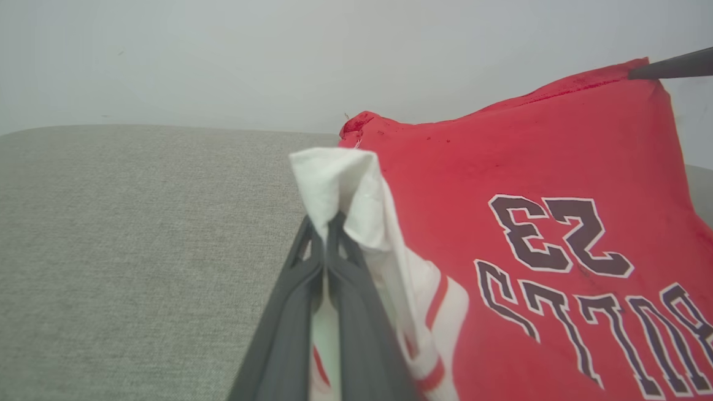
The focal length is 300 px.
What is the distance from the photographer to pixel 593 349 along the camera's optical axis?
16.4cm

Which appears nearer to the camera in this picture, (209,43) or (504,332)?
(504,332)

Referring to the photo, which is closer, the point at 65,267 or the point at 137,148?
the point at 65,267

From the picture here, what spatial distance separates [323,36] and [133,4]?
285 millimetres

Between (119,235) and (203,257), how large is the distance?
0.208 ft

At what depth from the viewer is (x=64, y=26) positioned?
0.410 meters

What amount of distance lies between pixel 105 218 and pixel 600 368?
0.320 m

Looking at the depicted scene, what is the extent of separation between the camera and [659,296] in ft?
0.668

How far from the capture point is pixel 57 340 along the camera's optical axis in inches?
5.23

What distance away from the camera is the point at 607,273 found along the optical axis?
21.4 cm

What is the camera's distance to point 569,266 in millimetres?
214

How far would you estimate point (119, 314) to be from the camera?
14.8 cm

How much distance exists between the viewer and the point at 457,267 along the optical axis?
7.97 inches

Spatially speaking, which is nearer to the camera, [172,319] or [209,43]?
[172,319]

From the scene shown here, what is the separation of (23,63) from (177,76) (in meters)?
0.257

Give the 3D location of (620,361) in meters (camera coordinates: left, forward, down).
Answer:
(-0.144, 0.163, 0.088)

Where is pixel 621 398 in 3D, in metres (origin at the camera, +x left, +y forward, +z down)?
(-0.132, 0.147, 0.099)

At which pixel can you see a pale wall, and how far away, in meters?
(317, 48), 0.469 meters
